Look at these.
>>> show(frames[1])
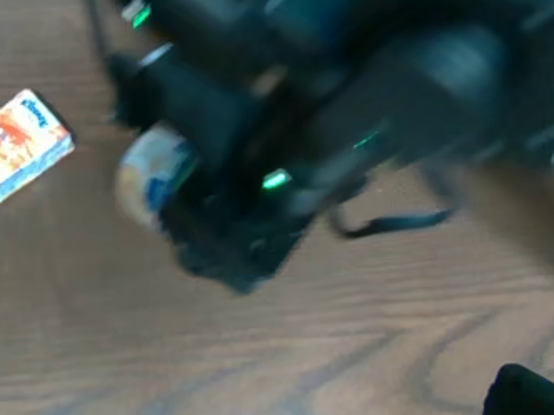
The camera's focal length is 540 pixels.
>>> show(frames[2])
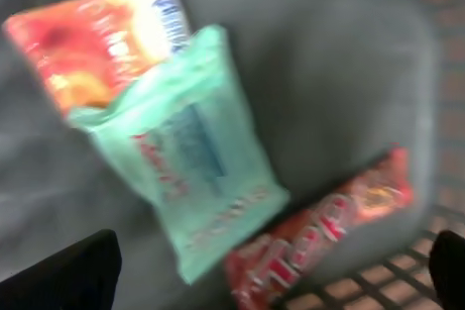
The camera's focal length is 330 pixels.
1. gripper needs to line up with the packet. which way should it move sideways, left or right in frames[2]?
left
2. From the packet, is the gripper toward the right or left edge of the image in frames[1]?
right
